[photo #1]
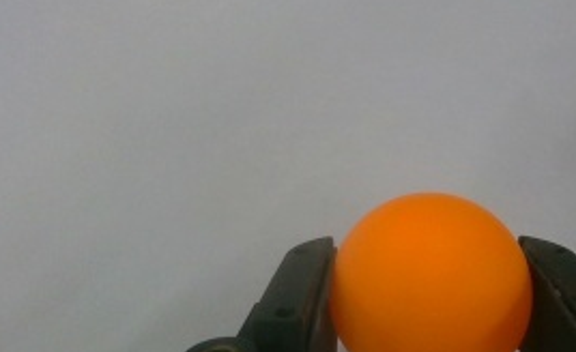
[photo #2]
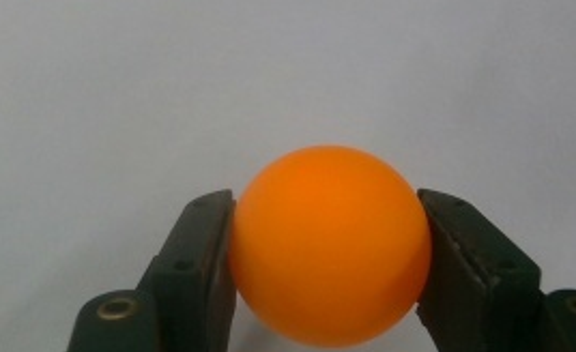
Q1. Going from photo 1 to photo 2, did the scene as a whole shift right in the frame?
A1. no

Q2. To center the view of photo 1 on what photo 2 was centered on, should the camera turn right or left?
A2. right

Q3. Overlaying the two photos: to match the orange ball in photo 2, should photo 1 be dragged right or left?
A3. left

